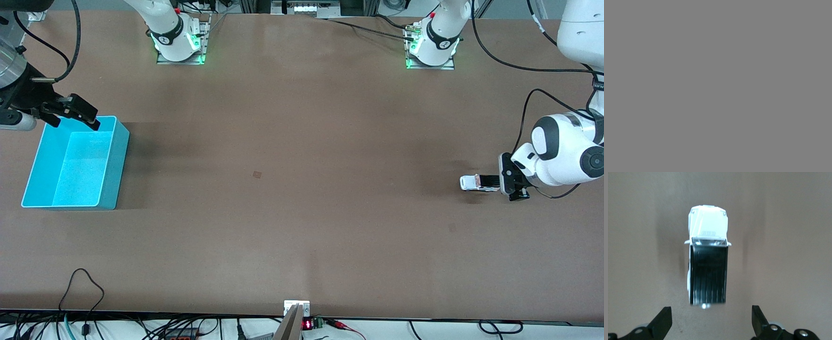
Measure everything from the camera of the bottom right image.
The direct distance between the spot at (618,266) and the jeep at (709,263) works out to 13.5 centimeters.
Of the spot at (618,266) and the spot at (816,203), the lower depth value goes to the spot at (618,266).
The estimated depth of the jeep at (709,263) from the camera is 14.1 centimeters.
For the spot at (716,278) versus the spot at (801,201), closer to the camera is the spot at (716,278).
